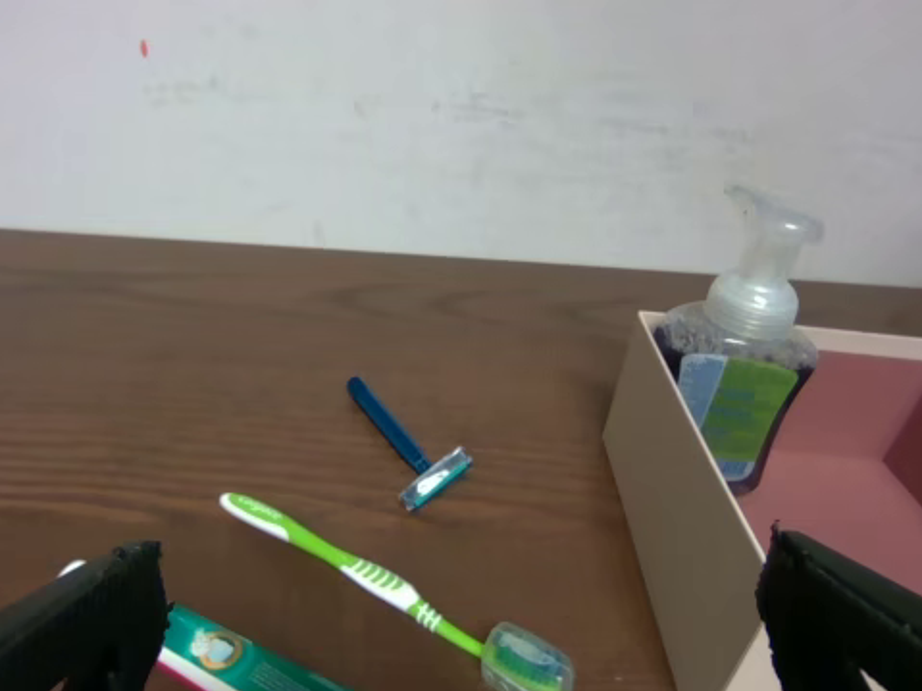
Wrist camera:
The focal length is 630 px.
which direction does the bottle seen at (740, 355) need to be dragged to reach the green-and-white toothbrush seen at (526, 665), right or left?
left
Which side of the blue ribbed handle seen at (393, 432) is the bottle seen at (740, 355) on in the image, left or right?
right
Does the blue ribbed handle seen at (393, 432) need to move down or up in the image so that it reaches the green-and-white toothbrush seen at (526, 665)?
down
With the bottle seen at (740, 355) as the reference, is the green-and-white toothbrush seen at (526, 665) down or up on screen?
down
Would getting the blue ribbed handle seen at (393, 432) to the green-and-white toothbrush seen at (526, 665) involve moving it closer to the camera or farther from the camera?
closer
